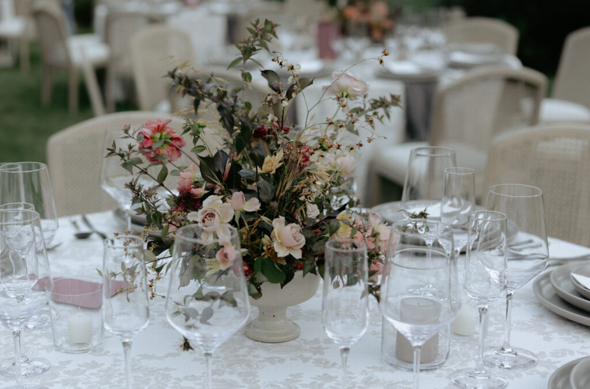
What's the camera depth reading for the white pillar candle seen at column 418, row 317 in metres? Answer: 1.30
Estimate how far from the lens the stone urn vase is. Answer in metres. Answer: 1.52
How far does the camera sit from the cream upholstered chair seen at column 470, row 120 in metres? Answer: 3.19
Can you tell how far the clear wine glass seen at column 519, row 258 is from the camera in metres? Answer: 1.48
Give an estimate of the distance between the stone urn vase seen at column 278, row 308 and the clear wine glass seen at column 519, row 258. Answer in metres. Answer: 0.34
What distance separates the spot at pixel column 85, row 181 from the camera in metres? Answer: 2.31
Depth to the spot at pixel column 480, row 127, please. Answer in metres. Answer: 3.24
Based on this photo, what's the distance between the white pillar candle seen at column 418, row 317 and the cream upholstered chair seen at column 470, row 120 in metres? Answer: 1.97
